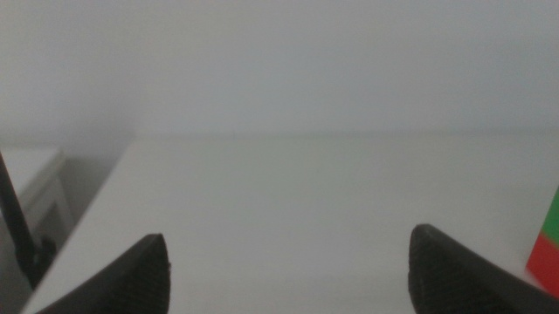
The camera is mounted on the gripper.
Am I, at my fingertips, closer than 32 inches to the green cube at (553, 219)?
yes
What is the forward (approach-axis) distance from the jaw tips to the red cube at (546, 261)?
around 20.7 centimetres
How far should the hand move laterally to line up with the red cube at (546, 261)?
right 24.3 centimetres
